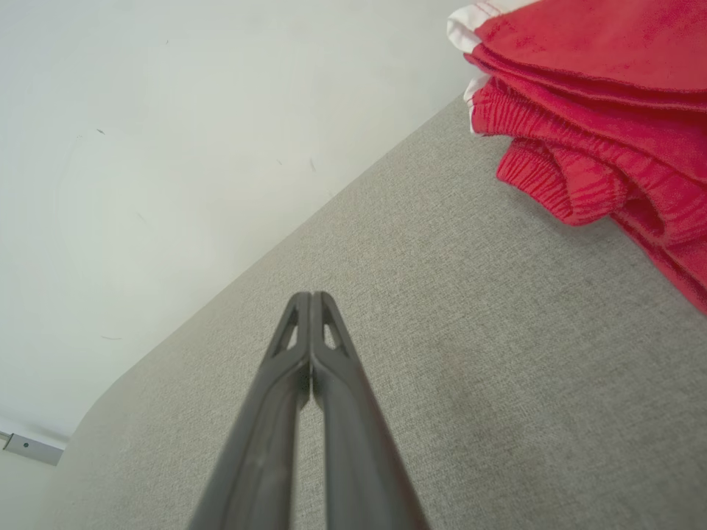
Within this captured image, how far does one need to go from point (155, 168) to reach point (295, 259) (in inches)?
12.29

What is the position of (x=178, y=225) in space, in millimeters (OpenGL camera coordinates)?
(-281, 63, -561)

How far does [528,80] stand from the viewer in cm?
15.1

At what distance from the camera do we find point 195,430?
27.3 centimetres

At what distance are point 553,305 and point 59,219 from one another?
0.671 metres

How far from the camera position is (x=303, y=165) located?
0.529 m

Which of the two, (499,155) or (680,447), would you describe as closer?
(680,447)

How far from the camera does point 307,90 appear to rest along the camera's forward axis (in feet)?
1.537

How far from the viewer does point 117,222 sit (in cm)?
54.6

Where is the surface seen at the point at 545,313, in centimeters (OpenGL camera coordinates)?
(8.0, -2.1, -15.8)

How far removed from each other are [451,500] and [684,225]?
0.123m

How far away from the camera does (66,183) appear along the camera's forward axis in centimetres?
50.0

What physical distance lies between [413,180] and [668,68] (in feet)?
0.614

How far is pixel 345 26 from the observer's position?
1.416ft

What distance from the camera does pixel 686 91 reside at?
102 millimetres

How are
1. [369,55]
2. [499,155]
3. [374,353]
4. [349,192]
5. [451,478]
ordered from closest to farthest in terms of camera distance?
[451,478], [374,353], [499,155], [349,192], [369,55]

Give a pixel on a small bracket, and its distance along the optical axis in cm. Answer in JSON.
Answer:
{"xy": [32, 447], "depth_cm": 83.9}

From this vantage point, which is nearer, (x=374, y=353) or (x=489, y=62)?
(x=489, y=62)
